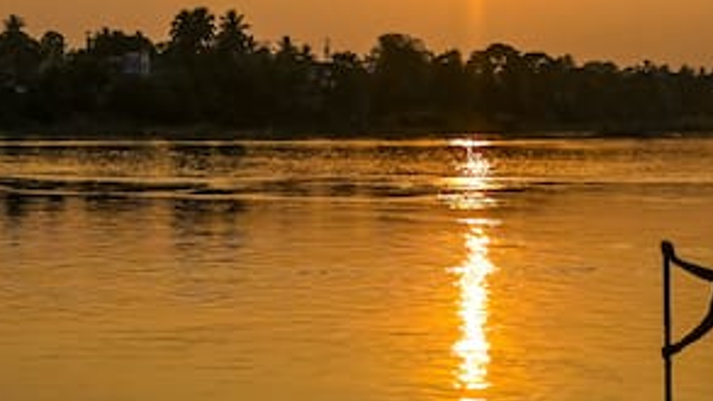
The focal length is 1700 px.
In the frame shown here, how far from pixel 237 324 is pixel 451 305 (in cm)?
568

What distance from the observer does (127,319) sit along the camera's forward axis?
30.1 metres

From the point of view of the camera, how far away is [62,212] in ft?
192

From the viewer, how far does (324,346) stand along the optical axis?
27.1 metres

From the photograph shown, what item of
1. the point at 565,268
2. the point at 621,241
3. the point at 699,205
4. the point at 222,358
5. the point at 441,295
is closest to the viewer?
the point at 222,358

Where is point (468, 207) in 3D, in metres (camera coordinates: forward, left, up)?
(68.39, -4.48, -0.30)

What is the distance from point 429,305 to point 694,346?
7.67 meters

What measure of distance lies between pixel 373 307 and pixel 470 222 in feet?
87.8

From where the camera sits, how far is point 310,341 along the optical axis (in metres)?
27.6

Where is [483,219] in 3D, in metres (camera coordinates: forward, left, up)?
(60.87, -4.51, -0.70)

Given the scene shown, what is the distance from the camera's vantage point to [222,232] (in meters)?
51.1

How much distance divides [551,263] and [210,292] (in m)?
11.9

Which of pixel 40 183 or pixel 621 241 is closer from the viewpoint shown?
pixel 621 241

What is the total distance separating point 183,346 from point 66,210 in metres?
33.8

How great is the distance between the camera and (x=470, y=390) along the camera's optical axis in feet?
77.3

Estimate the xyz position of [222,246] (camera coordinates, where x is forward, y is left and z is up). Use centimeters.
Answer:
(4588, 362, -125)

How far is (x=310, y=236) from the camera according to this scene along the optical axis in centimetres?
5030

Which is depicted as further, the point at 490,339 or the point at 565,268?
the point at 565,268

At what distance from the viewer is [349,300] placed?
34.0 metres

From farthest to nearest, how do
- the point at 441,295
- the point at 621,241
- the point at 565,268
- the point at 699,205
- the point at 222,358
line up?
the point at 699,205
the point at 621,241
the point at 565,268
the point at 441,295
the point at 222,358

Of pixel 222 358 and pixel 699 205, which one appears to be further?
pixel 699 205

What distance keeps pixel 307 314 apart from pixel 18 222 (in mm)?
24160

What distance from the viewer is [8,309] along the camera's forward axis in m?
31.4
